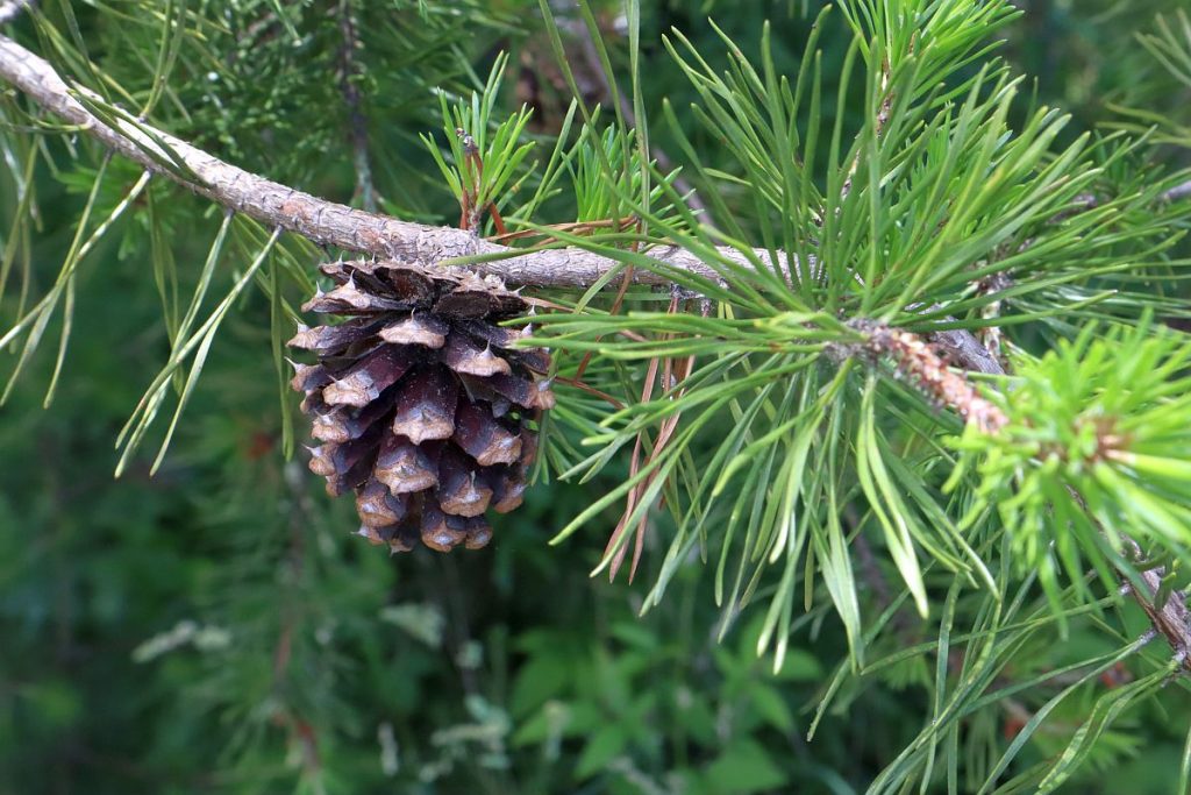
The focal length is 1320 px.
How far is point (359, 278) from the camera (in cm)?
24.1
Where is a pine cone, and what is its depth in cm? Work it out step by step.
Pixel: (420, 399)
Edge pixels: (390, 263), (454, 545)
Size in the image = √((454 - 390)² + (545 - 263)²) = 289 px
Actual size ≈ 5.3 cm
Depth = focal length · actual size / size in the image = 1320 · 5.3 / 289 = 24.2 cm
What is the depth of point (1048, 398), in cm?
18.5
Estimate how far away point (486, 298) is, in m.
0.237
